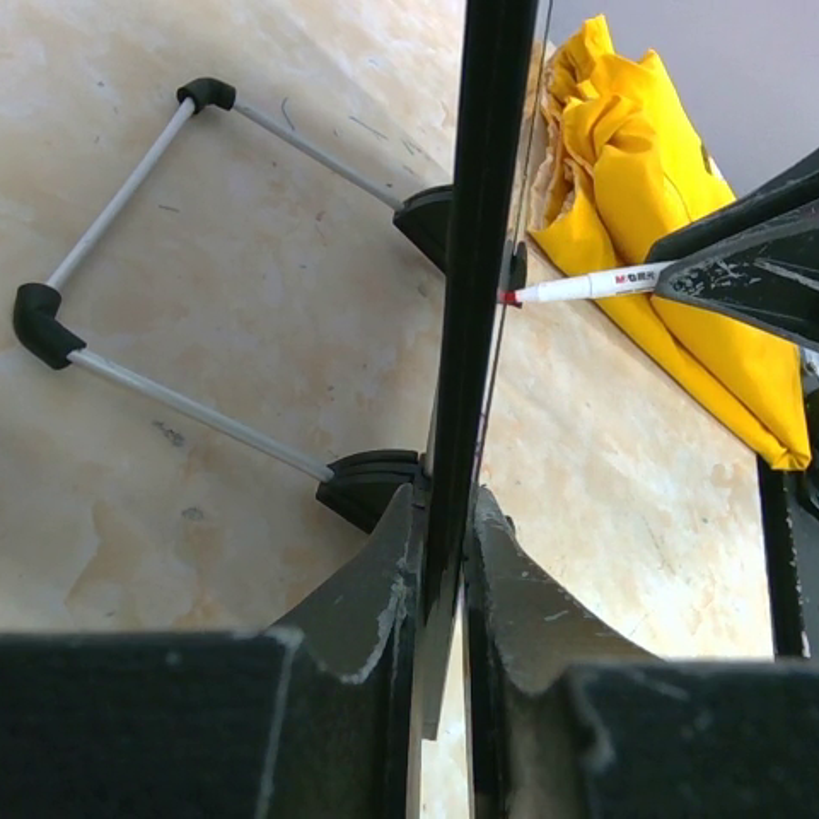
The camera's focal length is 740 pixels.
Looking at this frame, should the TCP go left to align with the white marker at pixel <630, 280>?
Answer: no
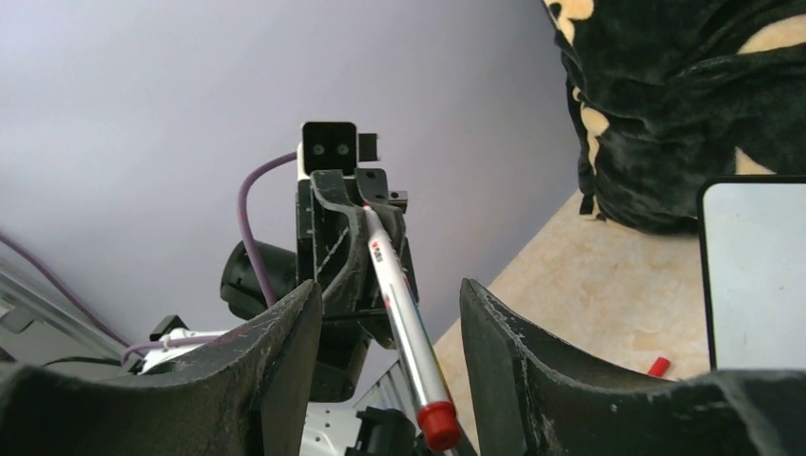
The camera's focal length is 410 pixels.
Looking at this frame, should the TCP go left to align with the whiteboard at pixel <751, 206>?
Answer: no
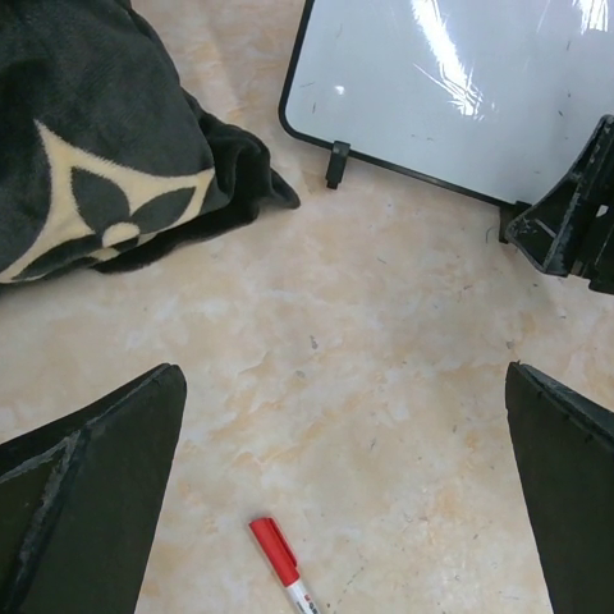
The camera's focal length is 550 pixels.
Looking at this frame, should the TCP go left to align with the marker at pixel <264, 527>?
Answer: yes
